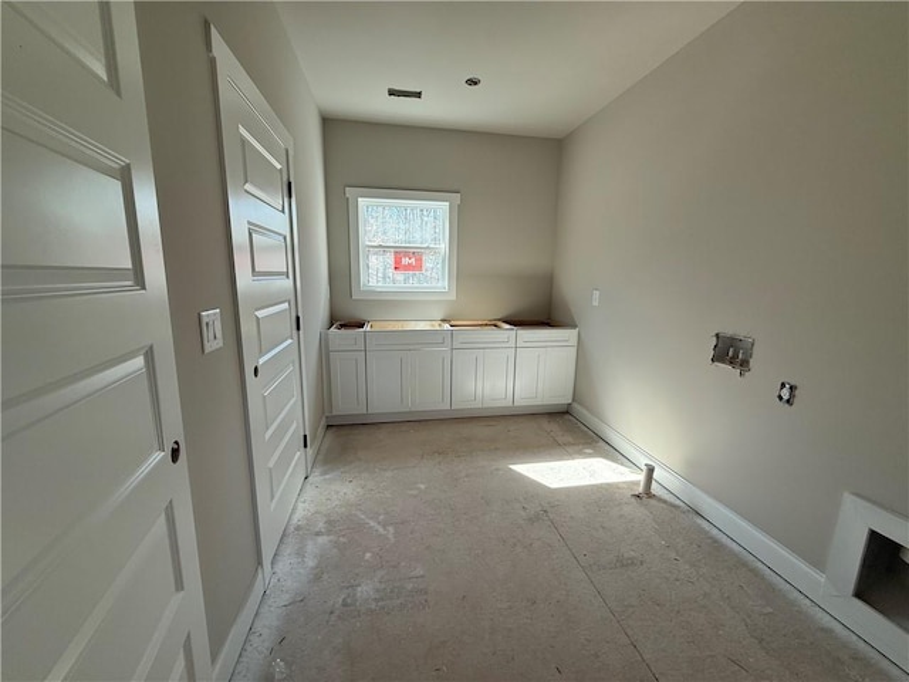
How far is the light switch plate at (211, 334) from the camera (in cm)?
113.9
